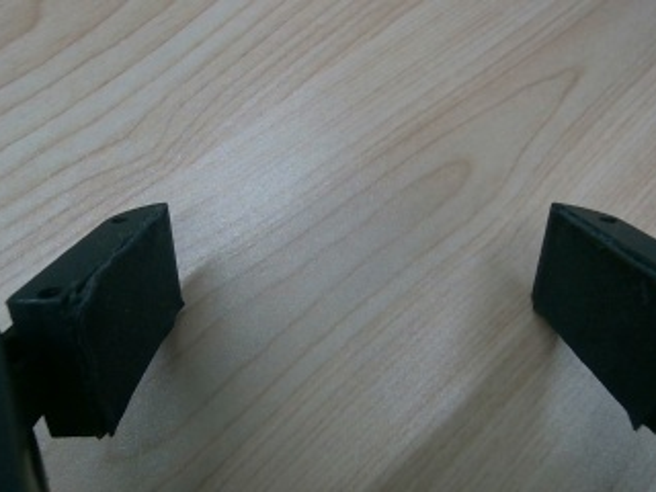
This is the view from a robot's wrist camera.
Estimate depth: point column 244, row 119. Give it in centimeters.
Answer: 12.8 centimeters.
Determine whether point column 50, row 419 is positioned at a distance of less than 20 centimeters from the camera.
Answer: Yes.
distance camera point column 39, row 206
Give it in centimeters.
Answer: 11.7 centimeters.
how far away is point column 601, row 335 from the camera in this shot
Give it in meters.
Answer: 0.079 meters.
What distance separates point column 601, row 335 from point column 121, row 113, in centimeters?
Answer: 13.1 centimeters.
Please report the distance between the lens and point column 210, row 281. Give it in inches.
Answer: 4.3 inches.
